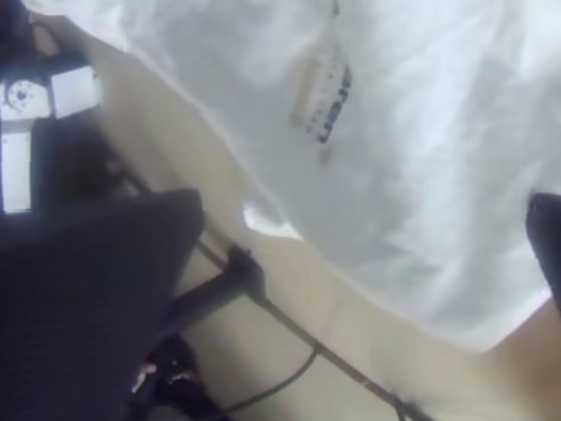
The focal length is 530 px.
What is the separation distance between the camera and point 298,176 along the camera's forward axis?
269 mm

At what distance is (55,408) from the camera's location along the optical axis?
0.07m

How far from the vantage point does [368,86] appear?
0.23m

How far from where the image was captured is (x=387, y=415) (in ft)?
1.39

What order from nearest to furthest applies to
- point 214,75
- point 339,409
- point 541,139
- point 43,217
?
point 43,217 → point 541,139 → point 214,75 → point 339,409

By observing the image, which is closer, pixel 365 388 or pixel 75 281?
pixel 75 281

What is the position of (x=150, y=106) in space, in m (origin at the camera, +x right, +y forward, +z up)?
(-0.132, 0.507, 0.098)

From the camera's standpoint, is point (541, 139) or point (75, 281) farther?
point (541, 139)

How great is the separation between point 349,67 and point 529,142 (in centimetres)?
9.2

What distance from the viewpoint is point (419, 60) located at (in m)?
0.21

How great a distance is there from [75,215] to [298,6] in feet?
0.69

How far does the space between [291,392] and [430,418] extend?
20.6 centimetres

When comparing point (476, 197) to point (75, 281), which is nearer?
point (75, 281)

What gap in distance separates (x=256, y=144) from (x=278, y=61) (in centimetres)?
4.8

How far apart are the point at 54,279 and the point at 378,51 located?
0.632ft

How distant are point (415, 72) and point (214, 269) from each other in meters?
0.38

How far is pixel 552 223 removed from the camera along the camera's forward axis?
0.294 ft

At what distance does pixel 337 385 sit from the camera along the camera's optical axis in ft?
1.52

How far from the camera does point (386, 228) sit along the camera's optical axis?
9.43 inches

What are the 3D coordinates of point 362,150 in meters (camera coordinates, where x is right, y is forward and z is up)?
(0.038, 0.240, 0.028)

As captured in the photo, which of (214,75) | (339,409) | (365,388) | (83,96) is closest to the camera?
(214,75)

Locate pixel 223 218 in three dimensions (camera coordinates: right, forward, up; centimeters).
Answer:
(-5.2, 47.7, -0.9)

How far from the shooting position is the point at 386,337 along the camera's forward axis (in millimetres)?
370
